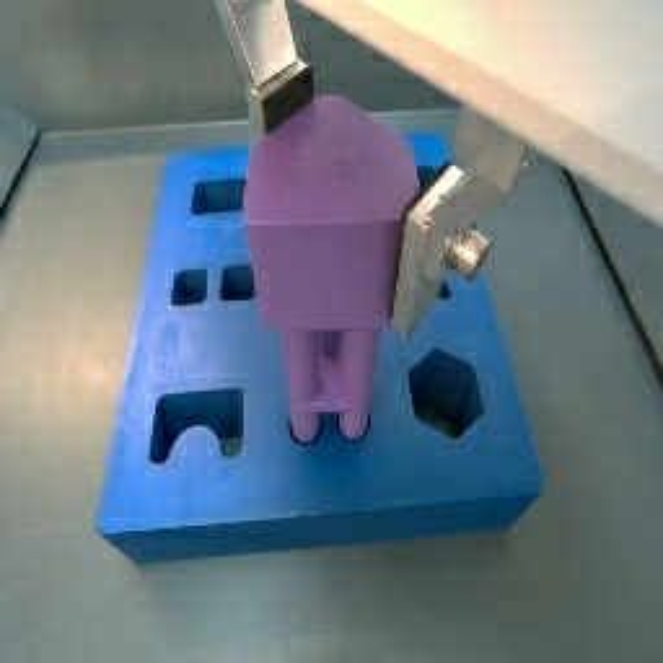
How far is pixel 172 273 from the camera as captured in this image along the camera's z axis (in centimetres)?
27.2

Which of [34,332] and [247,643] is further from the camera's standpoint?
[34,332]

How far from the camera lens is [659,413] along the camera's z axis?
0.278 meters

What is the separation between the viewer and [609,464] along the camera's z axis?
26.2 centimetres

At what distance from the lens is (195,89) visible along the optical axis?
405mm

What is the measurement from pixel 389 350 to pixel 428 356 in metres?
0.023

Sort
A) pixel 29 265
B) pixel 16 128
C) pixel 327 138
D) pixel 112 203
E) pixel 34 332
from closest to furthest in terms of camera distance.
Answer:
pixel 327 138
pixel 34 332
pixel 29 265
pixel 112 203
pixel 16 128

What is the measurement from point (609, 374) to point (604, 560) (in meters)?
0.105

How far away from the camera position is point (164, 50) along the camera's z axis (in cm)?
38.3

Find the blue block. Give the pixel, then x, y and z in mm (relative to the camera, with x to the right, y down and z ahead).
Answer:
(312, 480), at (-6, 58, 208)

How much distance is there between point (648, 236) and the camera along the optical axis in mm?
301

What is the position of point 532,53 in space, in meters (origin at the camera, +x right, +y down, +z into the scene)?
(0.034, -0.034, 0.065)

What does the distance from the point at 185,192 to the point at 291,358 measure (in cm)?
19.2

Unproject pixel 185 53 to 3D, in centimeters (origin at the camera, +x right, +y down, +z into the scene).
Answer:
(-13.3, -20.1, 38.5)

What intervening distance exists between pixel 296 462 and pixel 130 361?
113 mm

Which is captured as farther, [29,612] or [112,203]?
[112,203]

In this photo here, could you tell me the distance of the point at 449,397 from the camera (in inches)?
10.24

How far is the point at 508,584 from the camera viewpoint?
0.231 m
